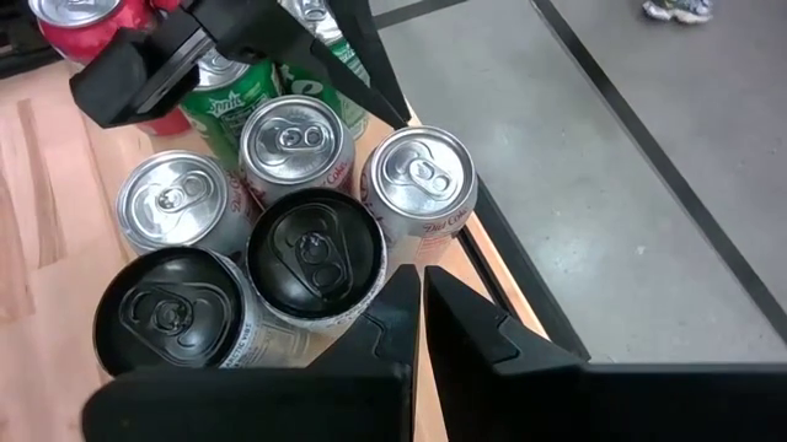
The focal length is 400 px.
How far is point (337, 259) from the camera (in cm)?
16.0
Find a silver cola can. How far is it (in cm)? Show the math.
Pixel: (296, 139)
Edge pixels: (240, 155), (353, 140)
Span in pixels = √((353 − 240)² + (155 − 140)²) = 114 px
Actual span ≈ 6.1 cm
Depth = focal length × actual span ÷ span in pixels = 400 × 6.1 ÷ 114 = 21.4 cm
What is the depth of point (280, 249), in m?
0.162
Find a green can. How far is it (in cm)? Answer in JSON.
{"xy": [239, 85], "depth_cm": 22.6}
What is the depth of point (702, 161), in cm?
150.3
